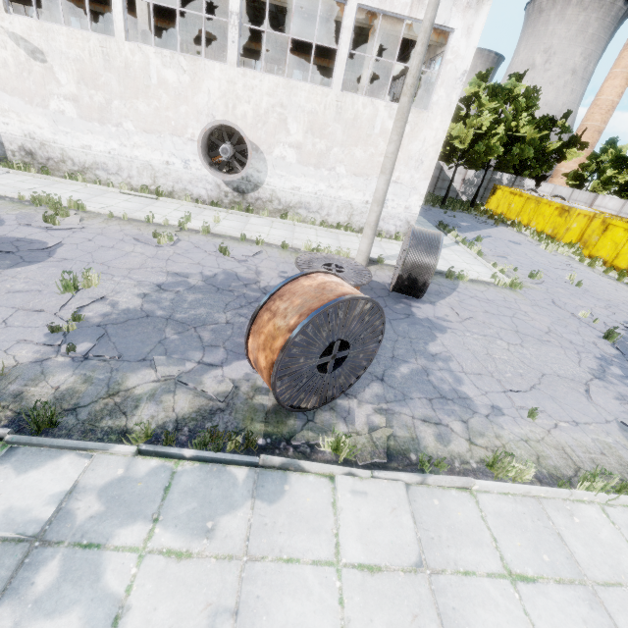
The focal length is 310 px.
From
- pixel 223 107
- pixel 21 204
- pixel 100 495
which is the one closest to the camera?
pixel 100 495

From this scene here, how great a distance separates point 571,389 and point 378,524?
20.1 ft

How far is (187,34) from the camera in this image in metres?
25.5

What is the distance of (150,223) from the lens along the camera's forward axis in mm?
11164

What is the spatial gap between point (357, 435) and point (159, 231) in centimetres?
954

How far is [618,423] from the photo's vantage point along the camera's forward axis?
250 inches

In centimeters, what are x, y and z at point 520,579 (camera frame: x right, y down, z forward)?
(234, 301, 356)

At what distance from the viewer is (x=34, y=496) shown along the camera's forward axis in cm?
334

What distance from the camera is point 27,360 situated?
16.1 ft

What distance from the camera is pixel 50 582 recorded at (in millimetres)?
2824

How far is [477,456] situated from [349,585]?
9.37 feet

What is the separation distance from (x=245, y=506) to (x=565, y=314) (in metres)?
12.4

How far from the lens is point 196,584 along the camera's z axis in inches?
118

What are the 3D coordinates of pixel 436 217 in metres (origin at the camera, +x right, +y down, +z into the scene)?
(9.24, -7.31, 23.75)

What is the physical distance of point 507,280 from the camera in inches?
514

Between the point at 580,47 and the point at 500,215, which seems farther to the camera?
the point at 580,47

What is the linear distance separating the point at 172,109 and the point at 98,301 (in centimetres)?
1018

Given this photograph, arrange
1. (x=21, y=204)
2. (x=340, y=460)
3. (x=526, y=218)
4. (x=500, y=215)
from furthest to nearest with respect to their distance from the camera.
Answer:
1. (x=500, y=215)
2. (x=526, y=218)
3. (x=21, y=204)
4. (x=340, y=460)

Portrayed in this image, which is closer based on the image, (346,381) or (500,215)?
(346,381)

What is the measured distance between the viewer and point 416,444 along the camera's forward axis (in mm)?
4938

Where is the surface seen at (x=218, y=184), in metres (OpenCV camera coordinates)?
(-4.32, -5.83, 14.19)

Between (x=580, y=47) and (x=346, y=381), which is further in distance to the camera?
(x=580, y=47)

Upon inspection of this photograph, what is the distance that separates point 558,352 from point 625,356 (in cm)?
246
